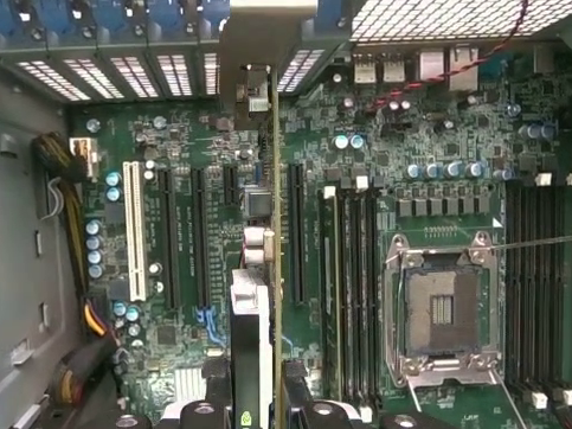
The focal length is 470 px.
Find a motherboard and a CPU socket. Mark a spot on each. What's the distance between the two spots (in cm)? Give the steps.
Motherboard: pixel (407, 186), depth ≈ 30.4 cm
CPU socket: pixel (441, 305), depth ≈ 30.9 cm
Difference in the image plane ≈ 8.2 cm
Depth difference = 30.9 - 30.4 = 0.5 cm
Distance = √(difference in the image plane² + depth difference²) = √(8.2² + 0.5²) = 8.2 cm
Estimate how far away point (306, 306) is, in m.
0.308
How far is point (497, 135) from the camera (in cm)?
30.4
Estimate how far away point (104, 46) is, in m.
0.187
